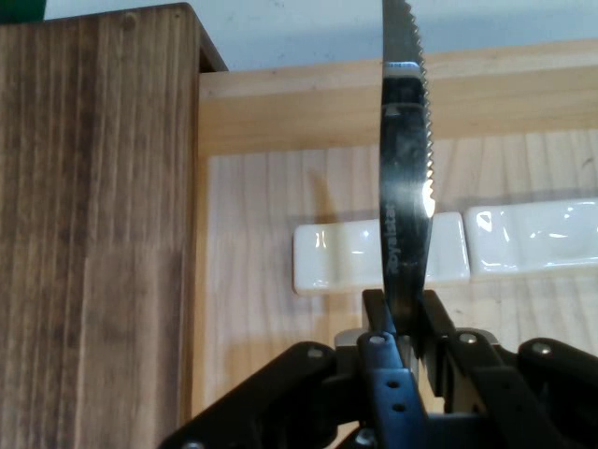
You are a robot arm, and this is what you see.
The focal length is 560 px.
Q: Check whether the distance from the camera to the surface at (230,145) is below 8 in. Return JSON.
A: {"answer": false}
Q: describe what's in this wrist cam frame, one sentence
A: A black gripper holds a serrated metal knife upright in the view, above a light wooden tray-like surface with two white glossy pieces, next to a dark brown wooden object on the left.
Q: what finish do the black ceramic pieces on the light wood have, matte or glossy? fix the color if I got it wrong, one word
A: White
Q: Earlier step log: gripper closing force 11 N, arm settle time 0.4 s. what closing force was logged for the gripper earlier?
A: The logged gripper closing force was 11 N.
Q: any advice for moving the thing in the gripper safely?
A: Keep a firm grip and move it slowly, with the serrated edge clear of people and other objects.
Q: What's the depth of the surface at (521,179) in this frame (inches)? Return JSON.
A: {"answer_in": 14.7}
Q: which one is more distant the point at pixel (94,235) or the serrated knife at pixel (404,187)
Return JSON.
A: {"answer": "point at pixel (94,235)"}
